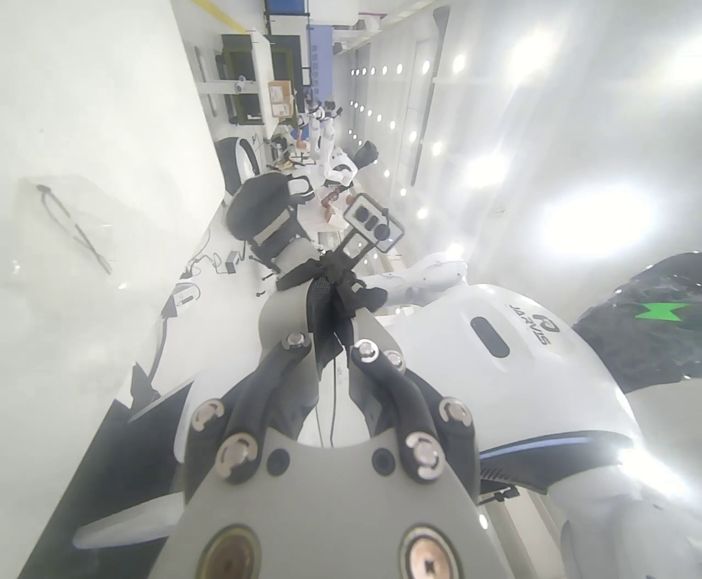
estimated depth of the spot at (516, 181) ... 3.5 m
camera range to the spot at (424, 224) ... 5.4 m
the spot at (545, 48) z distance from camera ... 3.0 m
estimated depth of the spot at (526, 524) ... 3.0 m
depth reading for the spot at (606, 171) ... 2.6 m
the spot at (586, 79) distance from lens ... 2.7 m
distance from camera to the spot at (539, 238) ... 3.3 m
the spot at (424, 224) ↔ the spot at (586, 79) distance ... 2.9 m
